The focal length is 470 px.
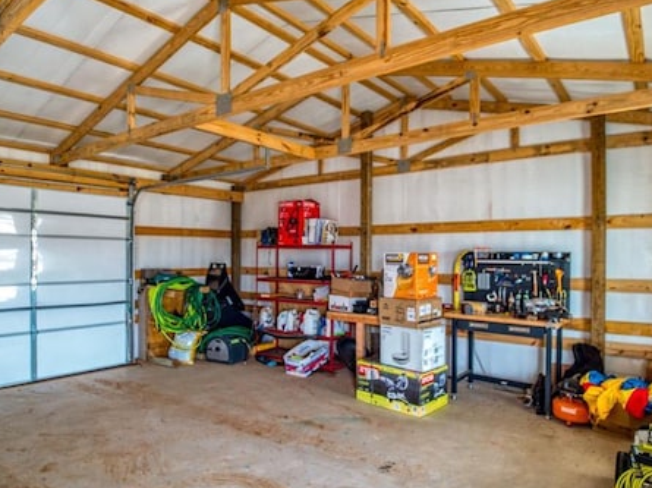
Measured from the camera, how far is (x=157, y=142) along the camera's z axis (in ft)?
22.4

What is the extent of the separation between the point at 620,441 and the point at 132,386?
5361mm

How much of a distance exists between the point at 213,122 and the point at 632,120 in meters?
4.34

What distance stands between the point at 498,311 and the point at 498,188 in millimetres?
1606

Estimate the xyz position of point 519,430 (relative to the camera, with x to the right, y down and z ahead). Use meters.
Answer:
(1.81, 1.74, 4.24)

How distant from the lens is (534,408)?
484 cm

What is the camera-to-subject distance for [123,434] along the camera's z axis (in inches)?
169

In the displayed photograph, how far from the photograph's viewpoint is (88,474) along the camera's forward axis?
3.54 meters

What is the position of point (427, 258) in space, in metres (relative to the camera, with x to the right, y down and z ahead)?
(1.12, 0.17, 5.16)

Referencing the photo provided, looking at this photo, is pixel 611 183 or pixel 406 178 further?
pixel 406 178

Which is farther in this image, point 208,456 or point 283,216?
point 283,216

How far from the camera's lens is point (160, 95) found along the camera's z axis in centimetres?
476

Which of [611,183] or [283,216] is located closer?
[611,183]

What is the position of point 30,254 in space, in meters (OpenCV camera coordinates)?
(-3.80, 0.15, 6.32)

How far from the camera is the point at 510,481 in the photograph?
10.7 feet

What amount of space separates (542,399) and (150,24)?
207 inches

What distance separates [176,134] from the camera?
6.74 m

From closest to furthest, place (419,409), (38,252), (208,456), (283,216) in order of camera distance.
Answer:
(208,456)
(419,409)
(38,252)
(283,216)

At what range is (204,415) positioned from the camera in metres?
4.78

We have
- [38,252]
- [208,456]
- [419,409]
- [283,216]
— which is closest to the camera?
[208,456]

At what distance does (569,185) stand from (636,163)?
2.29ft

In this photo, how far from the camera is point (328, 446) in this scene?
13.0 ft

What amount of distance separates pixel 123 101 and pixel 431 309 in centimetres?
415
